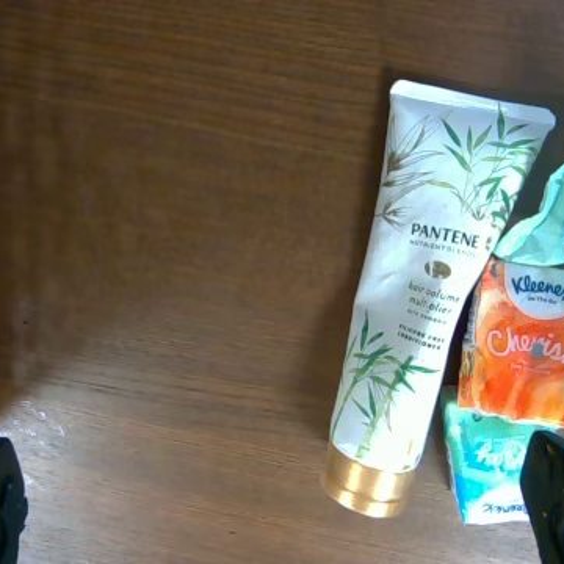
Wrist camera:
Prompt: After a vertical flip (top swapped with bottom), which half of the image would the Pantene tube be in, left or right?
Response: right

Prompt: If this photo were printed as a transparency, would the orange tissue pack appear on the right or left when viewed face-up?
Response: right

